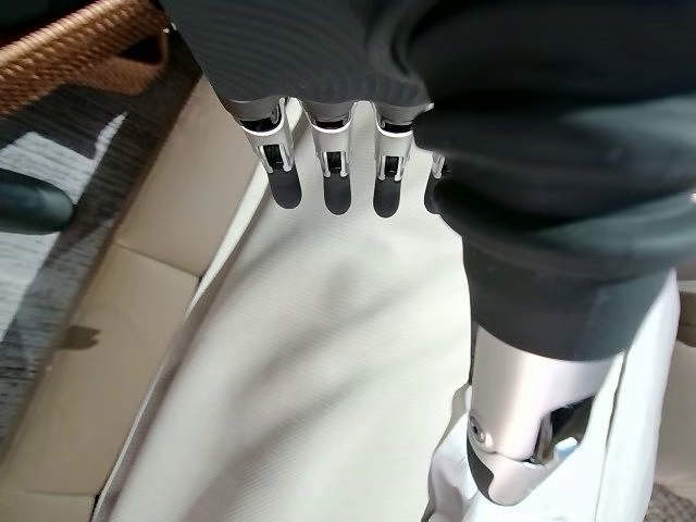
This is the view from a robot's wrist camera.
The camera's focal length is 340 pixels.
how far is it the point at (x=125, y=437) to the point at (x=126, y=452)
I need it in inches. Roughly 0.5 inches.
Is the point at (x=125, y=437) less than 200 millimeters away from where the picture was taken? no
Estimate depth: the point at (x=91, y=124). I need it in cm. Close to 45.6 centimeters.
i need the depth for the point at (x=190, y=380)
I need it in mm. The camera is 295 millimeters from the point at (x=190, y=380).
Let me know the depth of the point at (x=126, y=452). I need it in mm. 308 millimeters from the camera.
